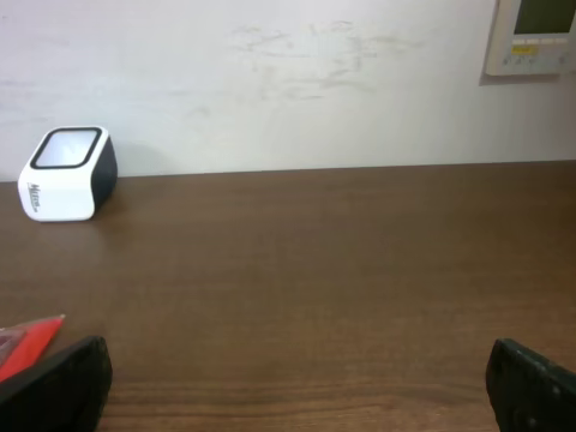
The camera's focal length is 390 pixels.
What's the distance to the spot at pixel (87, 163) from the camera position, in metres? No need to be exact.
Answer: Roughly 0.50 m
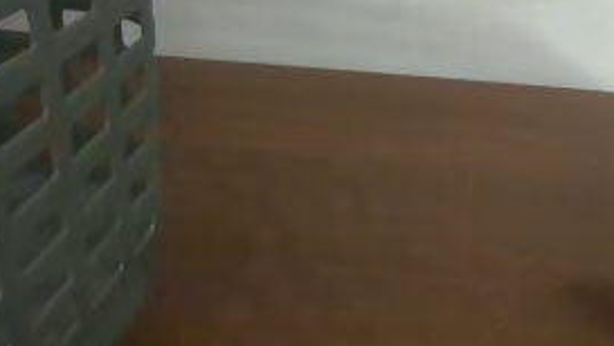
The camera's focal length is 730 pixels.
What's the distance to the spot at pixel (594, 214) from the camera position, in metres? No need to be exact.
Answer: Roughly 0.43 m
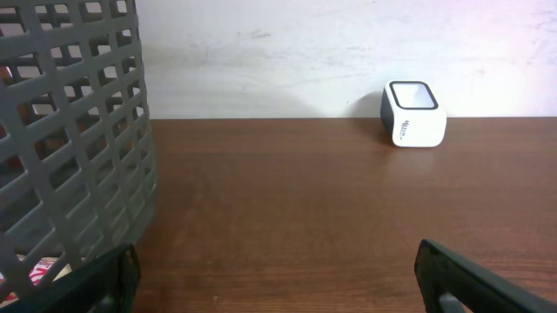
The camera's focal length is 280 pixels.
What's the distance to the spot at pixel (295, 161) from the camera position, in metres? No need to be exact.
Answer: Roughly 0.47 m
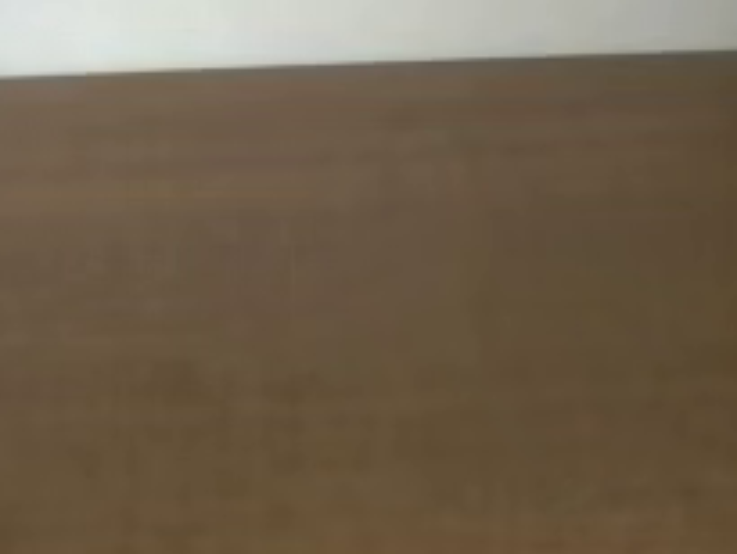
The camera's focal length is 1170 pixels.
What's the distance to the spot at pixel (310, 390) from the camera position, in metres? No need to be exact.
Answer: Roughly 0.40 m
